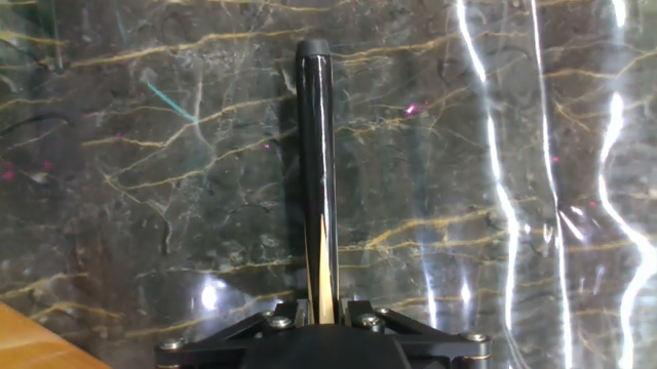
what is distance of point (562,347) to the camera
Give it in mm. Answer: About 283mm.
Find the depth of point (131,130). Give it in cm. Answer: Depth: 24.6cm.
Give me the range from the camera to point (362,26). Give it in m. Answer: Looks like 0.254m.
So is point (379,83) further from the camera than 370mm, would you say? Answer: No.
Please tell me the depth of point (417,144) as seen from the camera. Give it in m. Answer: 0.263m from the camera.
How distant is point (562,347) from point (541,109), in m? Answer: Approximately 0.145m.
